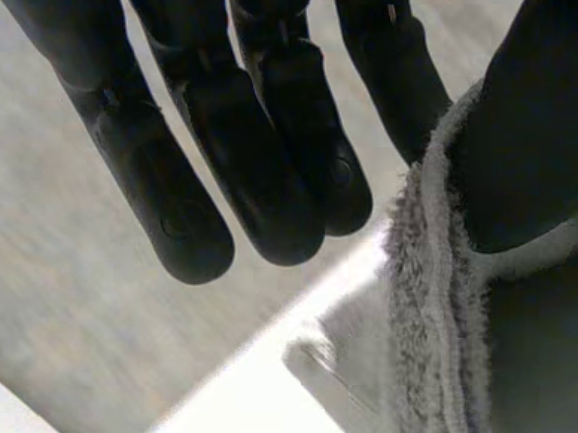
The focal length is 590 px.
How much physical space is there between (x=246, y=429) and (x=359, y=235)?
0.889 ft

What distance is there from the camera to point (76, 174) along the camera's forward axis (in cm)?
59.2

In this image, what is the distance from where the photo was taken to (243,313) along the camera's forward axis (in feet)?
2.04

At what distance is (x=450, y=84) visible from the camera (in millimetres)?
623

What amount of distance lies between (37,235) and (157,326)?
14.4cm

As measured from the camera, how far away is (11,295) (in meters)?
0.60

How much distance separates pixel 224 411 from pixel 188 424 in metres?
0.07

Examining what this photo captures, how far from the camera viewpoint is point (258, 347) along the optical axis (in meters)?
0.58

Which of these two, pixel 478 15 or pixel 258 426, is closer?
pixel 258 426

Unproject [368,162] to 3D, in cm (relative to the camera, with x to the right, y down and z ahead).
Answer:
(8.5, -5.6, 62.0)

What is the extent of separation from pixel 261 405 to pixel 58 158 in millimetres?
319

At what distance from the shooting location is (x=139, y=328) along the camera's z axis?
61.1 centimetres

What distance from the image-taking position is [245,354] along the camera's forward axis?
0.59 metres

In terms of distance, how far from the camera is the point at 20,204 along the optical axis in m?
0.59

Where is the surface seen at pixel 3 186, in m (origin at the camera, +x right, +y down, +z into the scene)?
(-0.268, -0.026, 0.587)

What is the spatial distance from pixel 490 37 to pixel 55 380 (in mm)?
578

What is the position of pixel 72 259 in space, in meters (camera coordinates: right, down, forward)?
(-0.212, 0.044, 0.599)

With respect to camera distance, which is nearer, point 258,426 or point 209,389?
point 258,426

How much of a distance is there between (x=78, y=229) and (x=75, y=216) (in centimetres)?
1.3

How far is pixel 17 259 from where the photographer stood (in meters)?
0.59

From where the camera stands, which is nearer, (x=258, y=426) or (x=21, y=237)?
(x=258, y=426)
